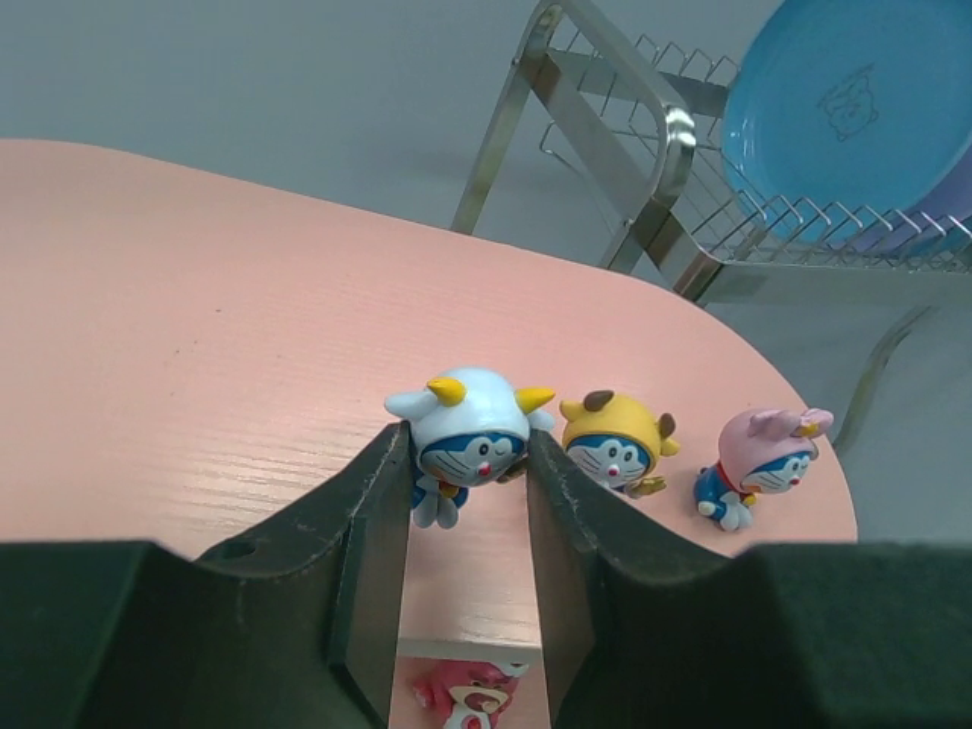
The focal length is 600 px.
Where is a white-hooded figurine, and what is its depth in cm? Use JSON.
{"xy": [471, 421], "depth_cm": 13.3}
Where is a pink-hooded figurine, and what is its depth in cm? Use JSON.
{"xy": [767, 448], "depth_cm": 18.6}
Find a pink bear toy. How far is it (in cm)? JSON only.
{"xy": [467, 691], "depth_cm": 26.7}
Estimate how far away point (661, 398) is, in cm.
24.5
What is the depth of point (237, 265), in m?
0.219
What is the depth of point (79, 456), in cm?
15.8
